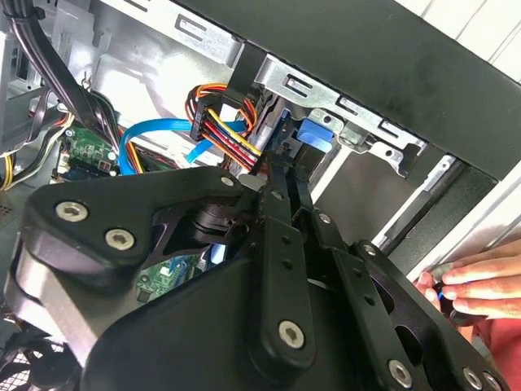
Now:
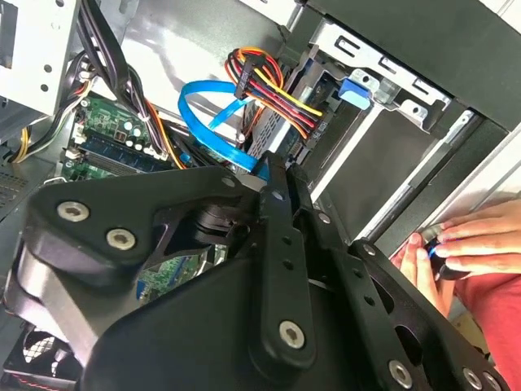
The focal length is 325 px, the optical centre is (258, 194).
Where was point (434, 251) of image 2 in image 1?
[442, 294]
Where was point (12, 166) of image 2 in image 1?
[0, 193]
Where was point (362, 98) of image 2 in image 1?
[322, 141]
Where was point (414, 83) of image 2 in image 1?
[380, 125]
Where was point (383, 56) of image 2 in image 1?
[340, 96]
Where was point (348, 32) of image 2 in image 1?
[296, 71]
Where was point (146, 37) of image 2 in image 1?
[130, 68]
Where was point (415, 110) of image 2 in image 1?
[388, 153]
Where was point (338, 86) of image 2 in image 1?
[297, 126]
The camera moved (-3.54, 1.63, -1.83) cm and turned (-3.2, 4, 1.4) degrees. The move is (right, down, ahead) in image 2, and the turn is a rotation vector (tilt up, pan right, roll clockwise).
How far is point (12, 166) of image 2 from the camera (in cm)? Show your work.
In image 1: (0, 193)
Lens distortion: too large to triangulate
Estimated depth: about 31.5 cm
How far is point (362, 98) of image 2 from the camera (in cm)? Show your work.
In image 1: (322, 141)
Lens distortion: small
Without the rotation = (322, 141) rotated by (3.2, -4, -1.4) degrees = (298, 122)
Parallax in x = 298 - 362 = -64 px
Pixels from centre = 298 - 258 = 40 px
Depth = (focal length * move right - pixels from centre * move ahead) / parallax = (325 * (-3.54) - 40 * (-1.83)) / (-64) = (-1150.5 - (-73.2)) / (-64) = -1077.3 / (-64) = 16.8 cm
